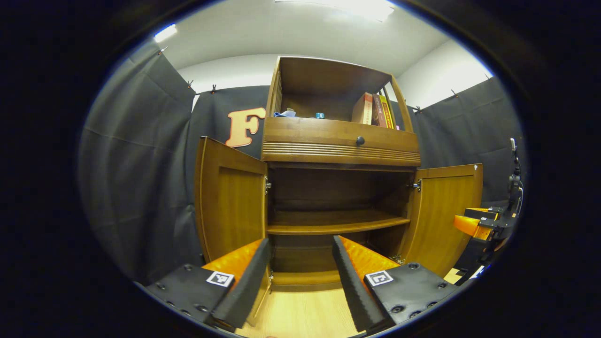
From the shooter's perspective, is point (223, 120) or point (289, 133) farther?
point (223, 120)

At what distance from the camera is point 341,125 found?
14.58 inches

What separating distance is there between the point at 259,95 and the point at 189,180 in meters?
0.749

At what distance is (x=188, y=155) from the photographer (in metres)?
0.745

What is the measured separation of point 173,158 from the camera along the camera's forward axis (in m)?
0.610

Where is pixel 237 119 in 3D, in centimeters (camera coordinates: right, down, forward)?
(-38.9, -36.5, 83.3)

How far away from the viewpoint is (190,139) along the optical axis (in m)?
0.758

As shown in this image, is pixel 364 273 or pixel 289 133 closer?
pixel 364 273

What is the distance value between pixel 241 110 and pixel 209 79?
75.6 centimetres

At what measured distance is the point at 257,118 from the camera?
2.776 feet

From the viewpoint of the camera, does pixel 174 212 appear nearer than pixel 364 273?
No

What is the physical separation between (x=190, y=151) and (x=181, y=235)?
57.3 centimetres

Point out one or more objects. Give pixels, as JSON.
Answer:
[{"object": "shoe cabinet", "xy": [341, 149]}]

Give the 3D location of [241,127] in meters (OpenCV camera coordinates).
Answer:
(-0.356, -0.306, 0.839)

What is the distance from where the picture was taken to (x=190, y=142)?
29.79 inches

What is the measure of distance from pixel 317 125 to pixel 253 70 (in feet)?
3.993

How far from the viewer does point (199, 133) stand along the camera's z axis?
77.8 centimetres

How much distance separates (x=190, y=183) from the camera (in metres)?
0.711
